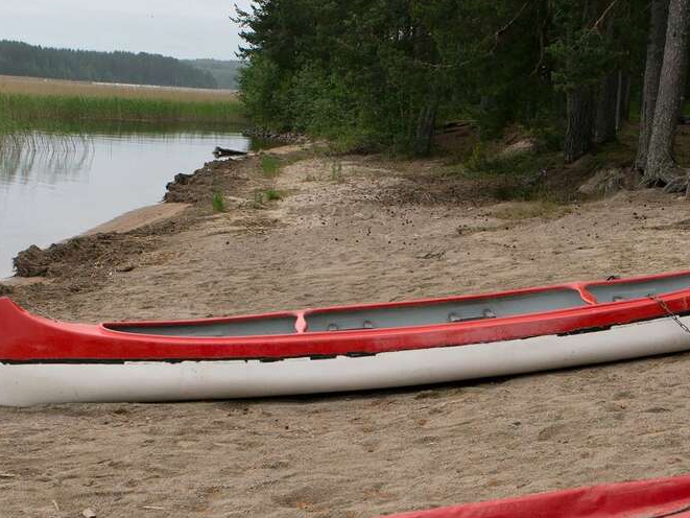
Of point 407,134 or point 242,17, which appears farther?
point 242,17

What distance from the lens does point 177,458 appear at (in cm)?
700

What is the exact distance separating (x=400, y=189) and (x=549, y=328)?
14.0 meters

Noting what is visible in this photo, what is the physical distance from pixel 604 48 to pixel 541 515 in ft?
42.5

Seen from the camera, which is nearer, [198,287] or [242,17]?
[198,287]

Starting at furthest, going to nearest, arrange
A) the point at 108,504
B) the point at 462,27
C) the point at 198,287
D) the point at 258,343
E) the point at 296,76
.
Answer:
1. the point at 296,76
2. the point at 462,27
3. the point at 198,287
4. the point at 258,343
5. the point at 108,504

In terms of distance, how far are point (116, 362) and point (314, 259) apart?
21.1 feet

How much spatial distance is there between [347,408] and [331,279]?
15.9 ft

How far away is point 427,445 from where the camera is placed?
7.10 m

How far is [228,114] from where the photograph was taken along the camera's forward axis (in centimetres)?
6486

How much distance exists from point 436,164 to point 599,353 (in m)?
19.2

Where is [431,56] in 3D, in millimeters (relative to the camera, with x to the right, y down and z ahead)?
(1962, -4425, 28285)

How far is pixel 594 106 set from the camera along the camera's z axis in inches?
880

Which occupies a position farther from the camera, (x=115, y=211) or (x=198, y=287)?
(x=115, y=211)

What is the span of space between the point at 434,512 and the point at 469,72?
15.0 m

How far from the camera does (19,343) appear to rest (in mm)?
7927

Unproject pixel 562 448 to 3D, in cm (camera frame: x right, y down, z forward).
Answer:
(118, 103, 671)

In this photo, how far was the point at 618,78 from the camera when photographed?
24.4 meters

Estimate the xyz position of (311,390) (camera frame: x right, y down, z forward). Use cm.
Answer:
(-21, 85, 810)

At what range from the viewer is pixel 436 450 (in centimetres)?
695

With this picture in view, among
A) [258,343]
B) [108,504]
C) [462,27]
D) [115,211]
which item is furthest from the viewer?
[115,211]

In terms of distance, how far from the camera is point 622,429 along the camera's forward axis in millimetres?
6920

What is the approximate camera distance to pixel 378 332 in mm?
8107
